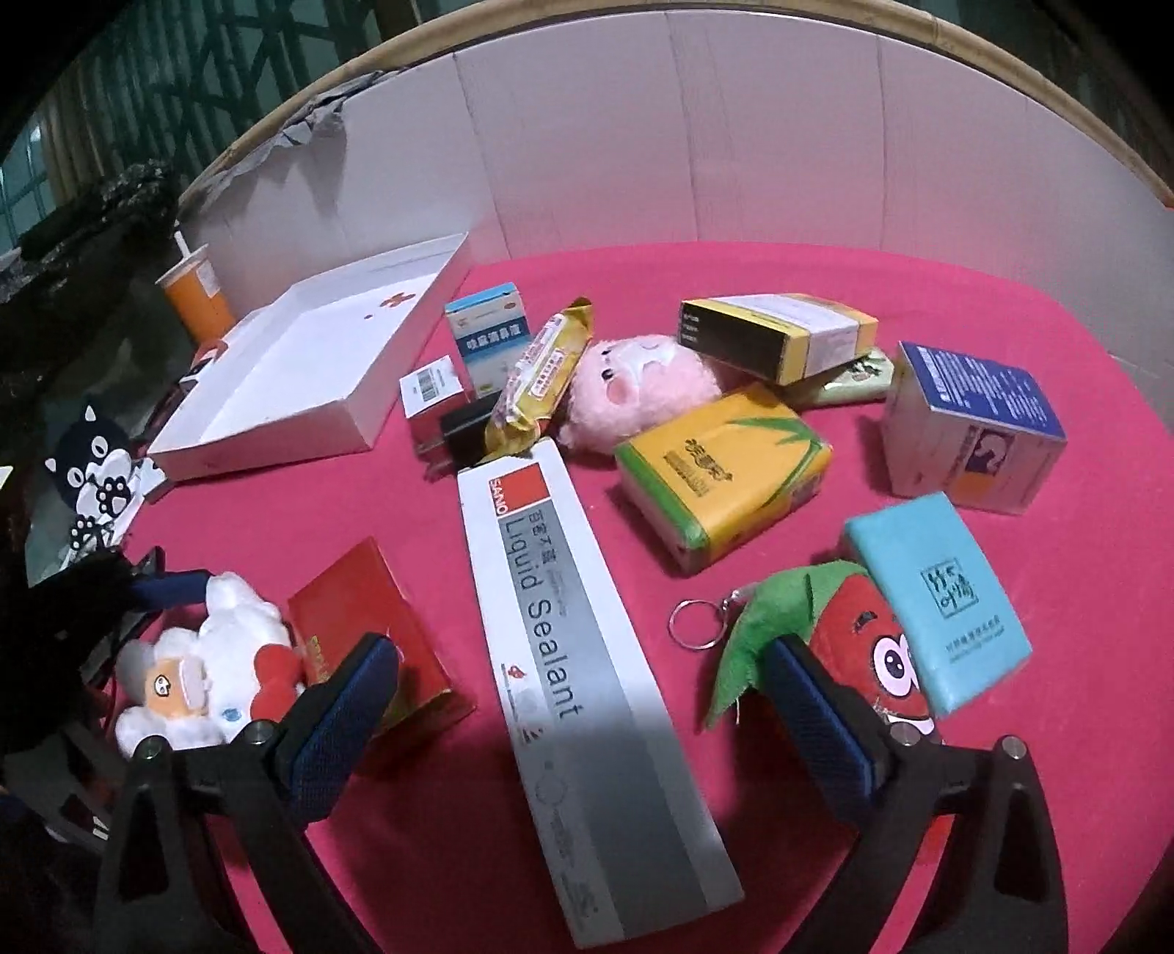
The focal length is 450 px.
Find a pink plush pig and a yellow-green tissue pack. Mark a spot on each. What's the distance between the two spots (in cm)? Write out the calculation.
Pink plush pig: pixel (638, 381), depth ~ 17.7 cm
Yellow-green tissue pack: pixel (727, 470), depth ~ 15.2 cm
Difference across the image ~ 4.7 cm
Depth difference = 17.7 - 15.2 = 2.5 cm
Distance = sqrt(difference across the image**2 + depth difference**2) = sqrt(4.7**2 + 2.5**2) = 5.3 cm
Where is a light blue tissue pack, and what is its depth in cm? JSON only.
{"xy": [940, 602], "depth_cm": 10.1}
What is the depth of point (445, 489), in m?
0.21
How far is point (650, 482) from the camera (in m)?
0.16
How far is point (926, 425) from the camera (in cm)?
12.8
